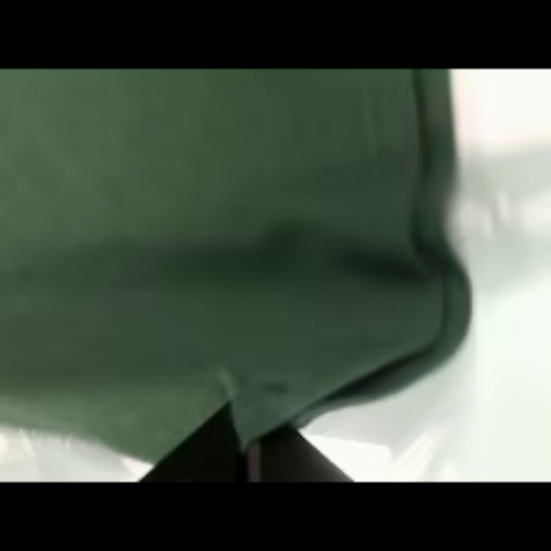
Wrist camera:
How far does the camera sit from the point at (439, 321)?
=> 0.203 meters
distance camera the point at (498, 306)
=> 0.188 meters
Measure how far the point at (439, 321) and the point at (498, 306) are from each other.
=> 0.021 meters
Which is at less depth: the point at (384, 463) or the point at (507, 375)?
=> the point at (507, 375)
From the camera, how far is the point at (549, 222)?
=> 0.168 meters
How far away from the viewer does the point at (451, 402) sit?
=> 0.212 meters
